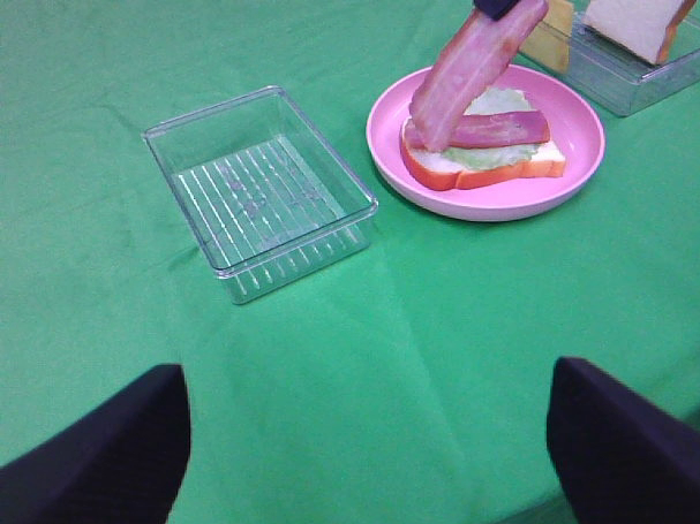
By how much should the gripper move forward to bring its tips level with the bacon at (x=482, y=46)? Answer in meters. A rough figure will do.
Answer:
That'd be 0.35 meters.
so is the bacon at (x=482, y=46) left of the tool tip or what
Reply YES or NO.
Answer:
NO.
